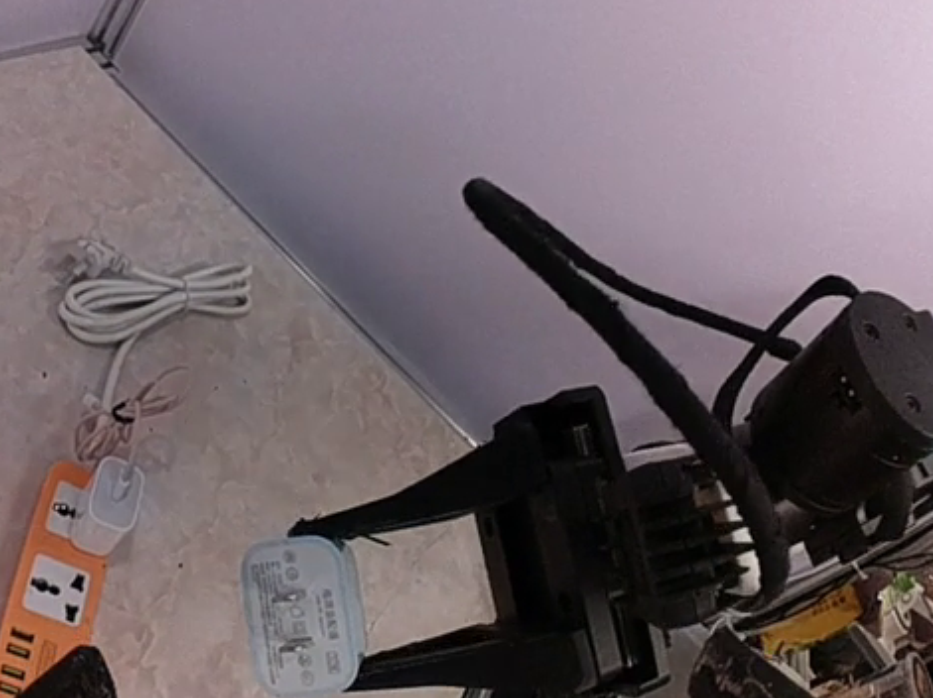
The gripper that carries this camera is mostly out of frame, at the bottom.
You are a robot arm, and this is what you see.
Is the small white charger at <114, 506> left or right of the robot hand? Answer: Left.
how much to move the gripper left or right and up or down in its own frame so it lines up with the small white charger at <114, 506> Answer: Left 15.0 centimeters and down 14.8 centimeters.
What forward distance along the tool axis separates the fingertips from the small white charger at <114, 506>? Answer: 21.3 centimeters.
